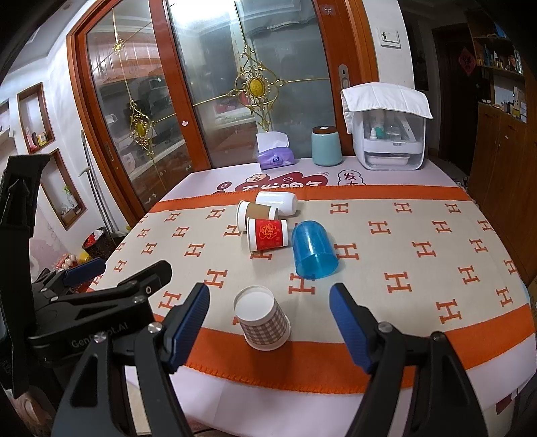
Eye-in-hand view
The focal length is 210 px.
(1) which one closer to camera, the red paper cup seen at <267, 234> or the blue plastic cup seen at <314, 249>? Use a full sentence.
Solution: Comparing how far the red paper cup seen at <267, 234> and the blue plastic cup seen at <314, 249> are from the camera, the nearer is the blue plastic cup.
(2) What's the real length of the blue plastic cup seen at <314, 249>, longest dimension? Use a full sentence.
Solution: From one end to the other, the blue plastic cup seen at <314, 249> is roughly 10.8 centimeters.
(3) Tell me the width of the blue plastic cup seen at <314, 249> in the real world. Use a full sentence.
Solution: The blue plastic cup seen at <314, 249> is approximately 6.9 centimeters in width.
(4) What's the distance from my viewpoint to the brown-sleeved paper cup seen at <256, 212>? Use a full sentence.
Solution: Seen from the camera, the brown-sleeved paper cup seen at <256, 212> lies at a depth of 44.8 centimeters.
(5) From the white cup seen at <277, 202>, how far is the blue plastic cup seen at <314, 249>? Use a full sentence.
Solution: The white cup seen at <277, 202> and the blue plastic cup seen at <314, 249> sit about 19.1 centimeters from each other.
